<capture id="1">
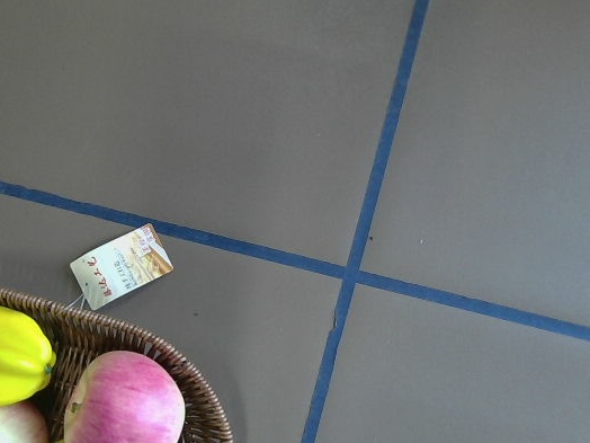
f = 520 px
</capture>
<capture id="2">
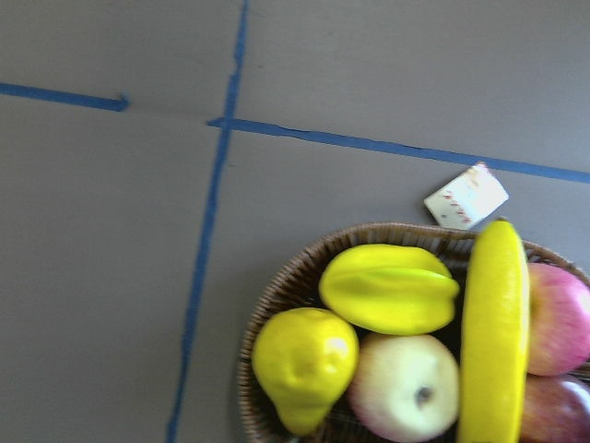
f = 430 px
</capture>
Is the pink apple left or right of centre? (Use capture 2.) right
